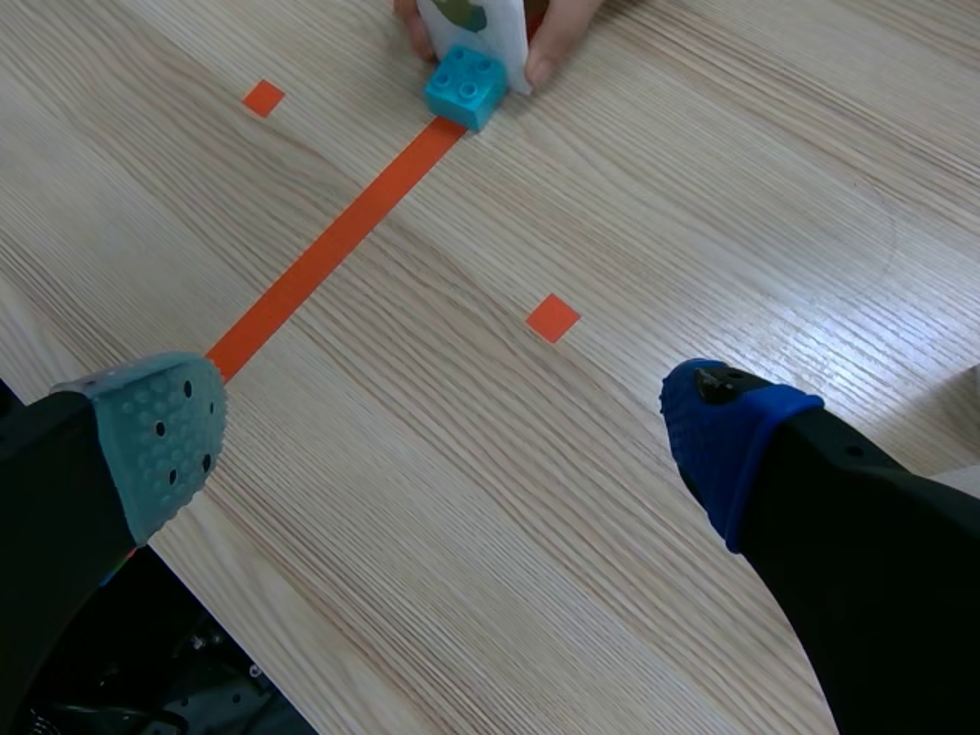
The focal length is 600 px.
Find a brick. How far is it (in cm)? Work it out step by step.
Pixel: (463, 84)
Endpoints: (448, 118), (485, 53)
Apparent size = √((485 - 448)² + (118 - 53)²) = 75 px
Actual size ≈ 3.9 cm
Distance = focal length × actual size / apparent size = 600 × 3.9 / 75 = 31.2 cm
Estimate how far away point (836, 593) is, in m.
0.077
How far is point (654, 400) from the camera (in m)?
0.286
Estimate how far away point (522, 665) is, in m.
0.259
